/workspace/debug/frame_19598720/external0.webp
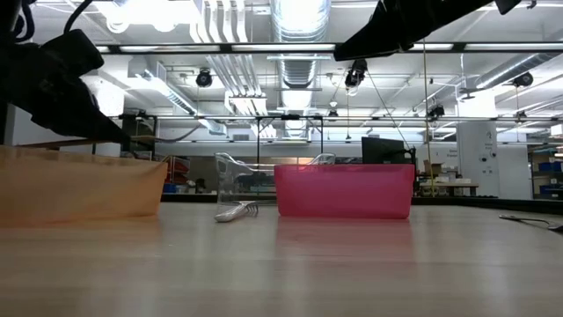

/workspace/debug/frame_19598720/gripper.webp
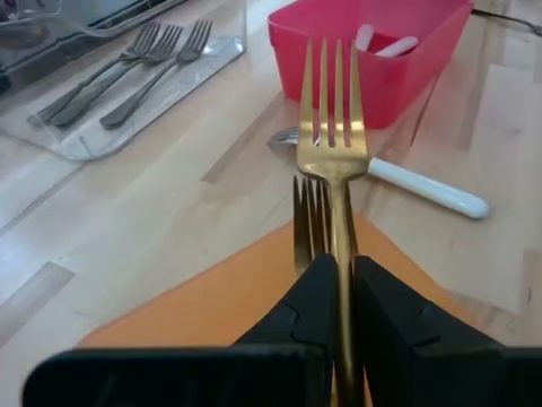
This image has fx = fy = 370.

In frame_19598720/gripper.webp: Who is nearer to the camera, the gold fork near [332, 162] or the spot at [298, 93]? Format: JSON {"value": "gold fork near [332, 162]"}
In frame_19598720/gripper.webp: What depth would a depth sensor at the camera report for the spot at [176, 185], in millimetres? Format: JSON {"value_mm": 269}
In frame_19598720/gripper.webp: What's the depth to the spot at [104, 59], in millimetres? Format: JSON {"value_mm": 404}
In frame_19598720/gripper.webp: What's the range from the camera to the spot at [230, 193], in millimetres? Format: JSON {"value_mm": 260}
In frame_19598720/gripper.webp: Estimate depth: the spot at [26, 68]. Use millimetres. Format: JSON {"value_mm": 377}
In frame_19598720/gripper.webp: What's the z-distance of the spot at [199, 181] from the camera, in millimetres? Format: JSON {"value_mm": 271}
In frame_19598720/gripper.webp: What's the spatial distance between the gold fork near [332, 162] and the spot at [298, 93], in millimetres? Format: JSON {"value_mm": 211}
